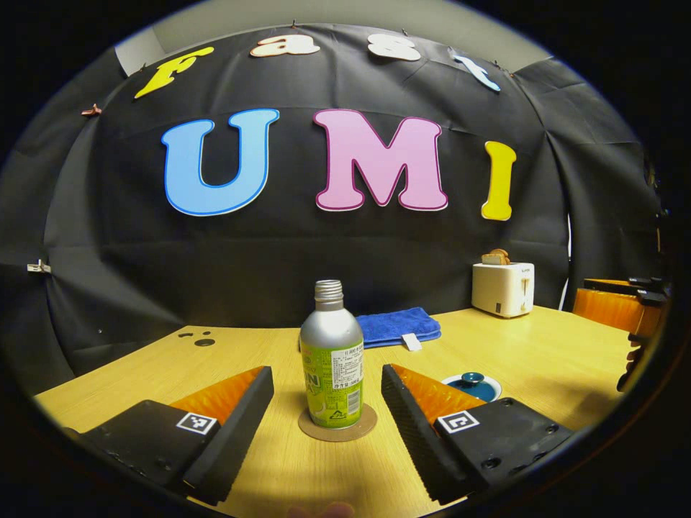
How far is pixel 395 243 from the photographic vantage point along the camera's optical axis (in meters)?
0.557

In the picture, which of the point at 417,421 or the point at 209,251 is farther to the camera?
the point at 209,251

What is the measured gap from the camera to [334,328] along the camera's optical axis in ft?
0.622

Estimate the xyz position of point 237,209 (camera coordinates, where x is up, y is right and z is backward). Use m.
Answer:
(0.125, -0.234, -0.455)

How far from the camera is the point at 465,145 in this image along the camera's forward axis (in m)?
0.545

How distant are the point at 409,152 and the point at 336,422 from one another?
0.619 meters

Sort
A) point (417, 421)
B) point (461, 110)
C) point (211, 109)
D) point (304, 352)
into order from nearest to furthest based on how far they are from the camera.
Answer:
point (417, 421)
point (304, 352)
point (211, 109)
point (461, 110)

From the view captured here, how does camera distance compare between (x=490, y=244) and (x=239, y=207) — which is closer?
(x=239, y=207)

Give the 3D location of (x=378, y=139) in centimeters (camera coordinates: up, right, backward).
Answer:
(32.9, 8.7, -48.6)

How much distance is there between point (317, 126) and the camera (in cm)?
46.0

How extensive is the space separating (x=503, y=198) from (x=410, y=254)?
0.393 meters

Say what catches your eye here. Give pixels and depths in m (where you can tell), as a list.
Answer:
- desk (513, 352)
- round coaster (340, 434): 0.180 m

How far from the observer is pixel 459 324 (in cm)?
52.5

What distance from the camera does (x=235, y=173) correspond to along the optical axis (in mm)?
436

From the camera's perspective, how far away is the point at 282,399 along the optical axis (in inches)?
10.29

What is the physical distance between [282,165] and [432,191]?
0.373 m

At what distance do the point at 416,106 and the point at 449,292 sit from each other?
0.621 metres

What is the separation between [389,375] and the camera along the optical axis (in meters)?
0.128
